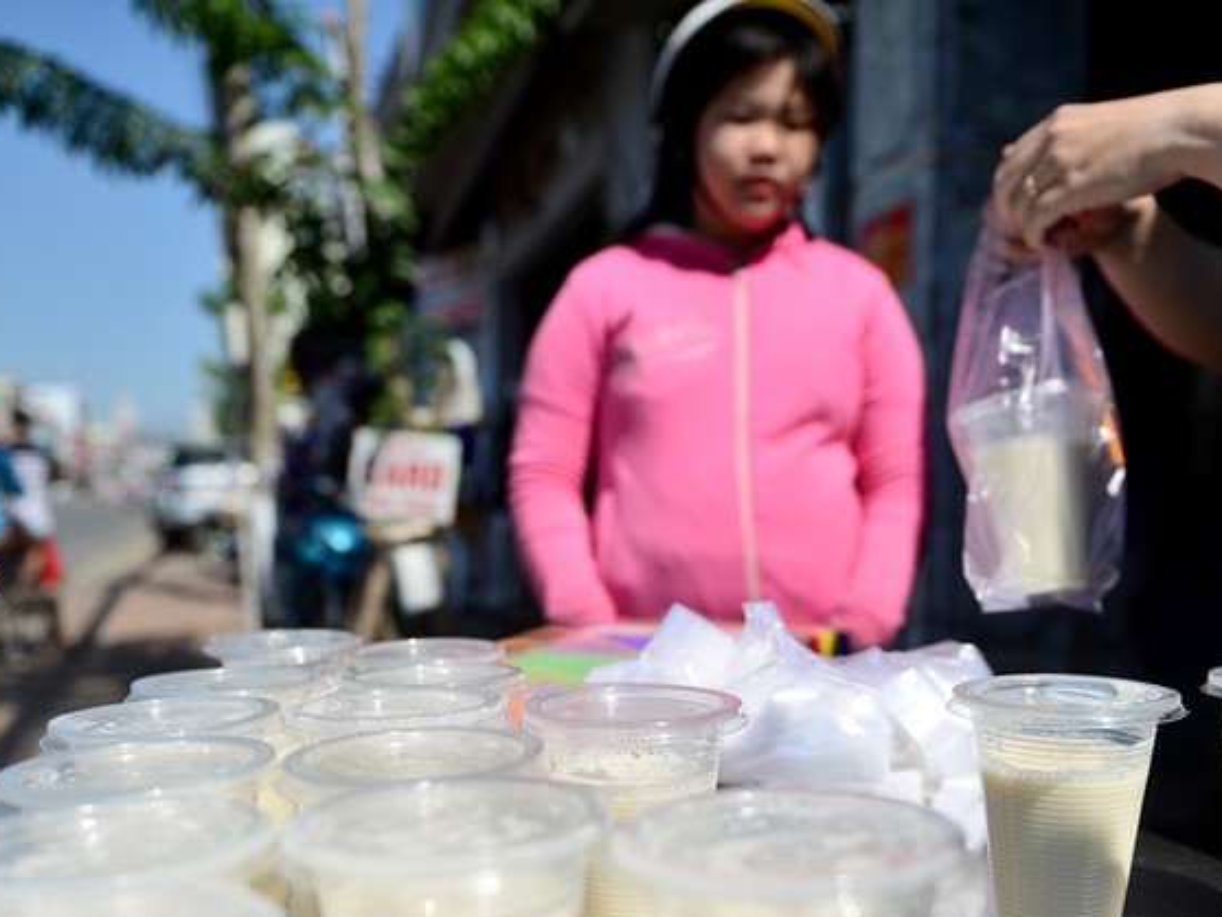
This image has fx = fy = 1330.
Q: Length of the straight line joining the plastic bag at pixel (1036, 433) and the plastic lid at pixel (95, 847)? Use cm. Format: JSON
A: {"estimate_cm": 43.8}
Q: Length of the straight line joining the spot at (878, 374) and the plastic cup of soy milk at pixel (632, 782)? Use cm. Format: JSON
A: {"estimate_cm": 37.0}
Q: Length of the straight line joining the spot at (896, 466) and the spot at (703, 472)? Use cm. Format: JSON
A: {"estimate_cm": 11.4}
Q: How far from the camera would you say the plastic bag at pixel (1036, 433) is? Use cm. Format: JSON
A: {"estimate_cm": 63.6}
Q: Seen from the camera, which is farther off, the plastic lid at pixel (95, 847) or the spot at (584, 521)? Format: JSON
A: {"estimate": "spot at (584, 521)"}
